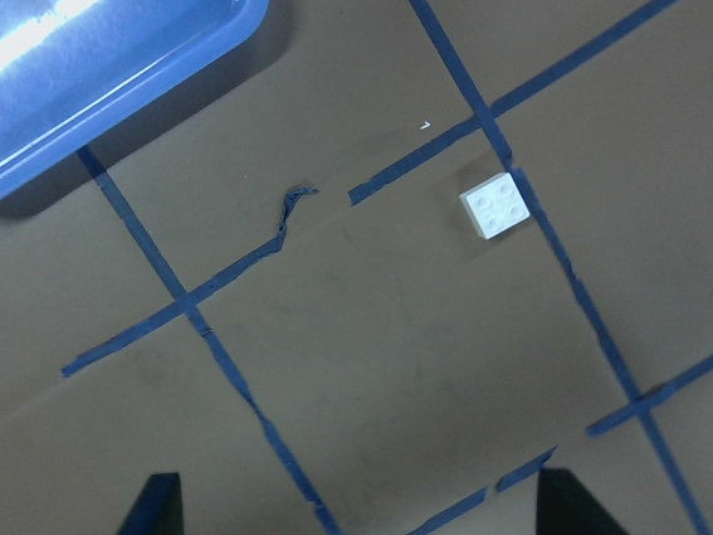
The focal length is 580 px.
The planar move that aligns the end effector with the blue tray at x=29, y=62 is 20 cm left and 17 cm up.
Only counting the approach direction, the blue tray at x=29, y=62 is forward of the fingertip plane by 24 cm.
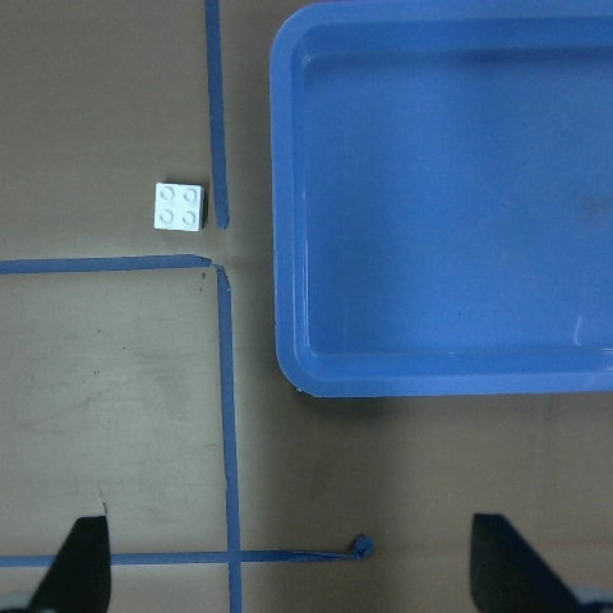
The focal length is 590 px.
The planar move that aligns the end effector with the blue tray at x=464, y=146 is 14 cm right and 14 cm up.
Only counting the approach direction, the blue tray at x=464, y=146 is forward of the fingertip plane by 29 cm.
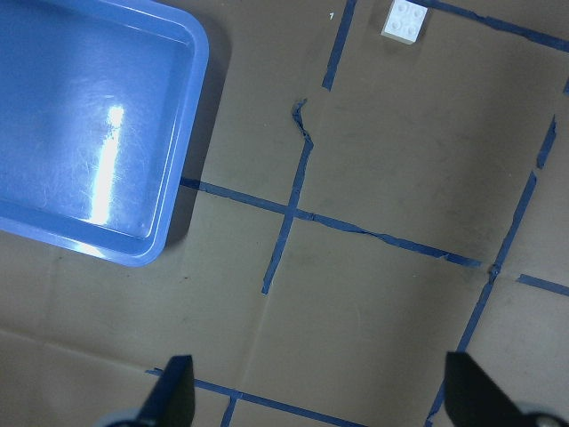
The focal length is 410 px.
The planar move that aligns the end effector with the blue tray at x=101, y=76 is 20 cm left and 17 cm up.
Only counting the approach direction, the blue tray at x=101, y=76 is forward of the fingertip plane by 29 cm.
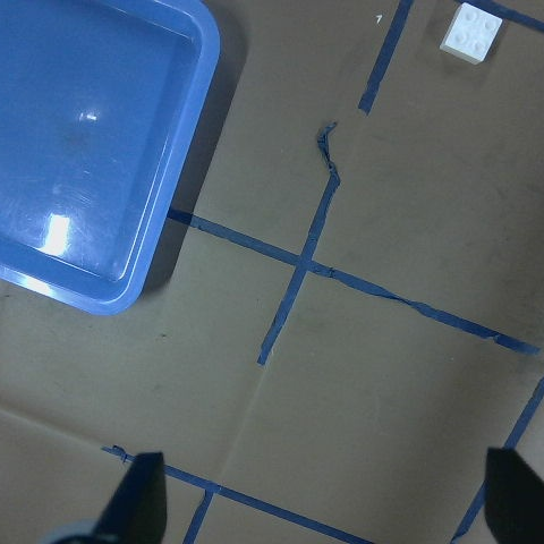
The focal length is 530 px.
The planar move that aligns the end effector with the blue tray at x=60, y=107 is 20 cm left and 16 cm up.
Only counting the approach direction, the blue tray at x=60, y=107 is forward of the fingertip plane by 30 cm.
